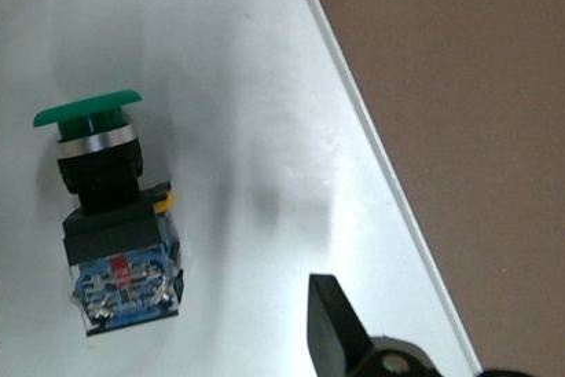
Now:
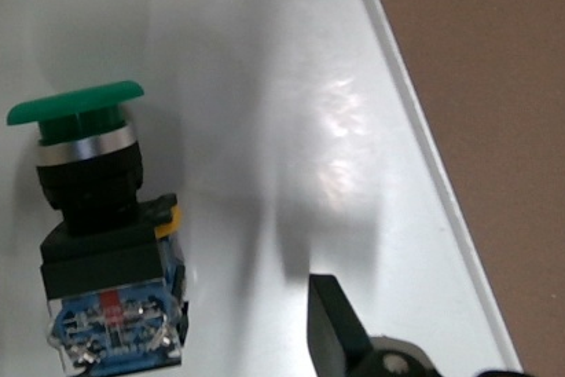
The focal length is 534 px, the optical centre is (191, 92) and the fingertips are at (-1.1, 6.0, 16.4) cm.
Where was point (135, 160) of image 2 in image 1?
[136, 152]
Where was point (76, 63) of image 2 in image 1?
[84, 78]
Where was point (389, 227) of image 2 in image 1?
[344, 203]
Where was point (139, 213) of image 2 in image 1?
[140, 195]
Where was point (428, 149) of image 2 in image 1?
[373, 139]
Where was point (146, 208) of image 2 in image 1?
[146, 192]
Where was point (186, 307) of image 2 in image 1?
[181, 273]
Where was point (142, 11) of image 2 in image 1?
[137, 34]
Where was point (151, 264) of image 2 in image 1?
[152, 234]
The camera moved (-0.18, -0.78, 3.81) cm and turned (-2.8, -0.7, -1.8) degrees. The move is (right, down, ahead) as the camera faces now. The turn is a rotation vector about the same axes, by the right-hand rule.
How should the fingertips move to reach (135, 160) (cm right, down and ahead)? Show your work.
In image 1: (136, 152)
Lens distortion: small
With the camera's turn undone = (136, 152) rotated by (2.8, 0.7, 1.8) degrees = (141, 124)
Disparity in y = 124 − 160 = -36 px
Pixels from centre = 124 − 92 = 32 px
Depth = (focal length × move down − pixels from centre × move ahead) / disparity = (534 × (-0.78) − 32 × 3.81) / (-36) = (-416.52 − 121.92) / (-36) = -538.44 / (-36) = 15.0 cm
Right of the camera = (x − centre x) × depth / focal length = (135 − 191) × 15.0 / 534 = -1.6 cm
Down from the camera = (y − centre y) × depth / focal length = (160 − 92) × 15.0 / 534 = 1.9 cm
Offset = (right, down, depth) − fingertips = (-1.6, 1.9, 15.0) − (-1.1, 6.0, 16.4) = (-0.5, -4.1, -1.4) cm
Between the fingers? no
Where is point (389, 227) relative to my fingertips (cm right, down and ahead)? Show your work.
In image 1: (344, 203)
Lens distortion: small
With the camera's turn undone = (344, 203) rotated by (2.8, 0.7, 1.8) degrees = (347, 181)
Disparity in y = 181 − 227 = -46 px
Pixels from centre = 181 − 92 = 89 px
Depth = (focal length × move down − pixels from centre × move ahead) / disparity = (534 × (-0.78) − 89 × 3.81) / (-46) = (-416.52 − 339.09) / (-46) = -755.61 / (-46) = 16.4 cm
Right of the camera = (x − centre x) × depth / focal length = (389 − 191) × 16.4 / 534 = 6.1 cm
Down from the camera = (y − centre y) × depth / focal length = (227 − 92) × 16.4 / 534 = 4.1 cm
Offset = (right, down, depth) − fingertips = (6.1, 4.1, 16.4) − (-1.1, 6.0, 16.4) = (7.2, -1.9, 0.0) cm
Between the fingers? no
